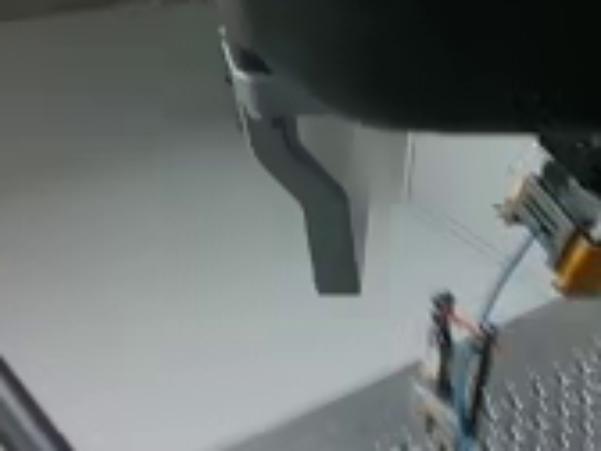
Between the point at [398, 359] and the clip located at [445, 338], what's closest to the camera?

the clip located at [445, 338]

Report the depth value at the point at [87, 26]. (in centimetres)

272.2 cm

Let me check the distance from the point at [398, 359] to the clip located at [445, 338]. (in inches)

50.8 in

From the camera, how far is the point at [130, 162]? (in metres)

2.184 m

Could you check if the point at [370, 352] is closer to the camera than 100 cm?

no

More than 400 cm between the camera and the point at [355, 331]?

no

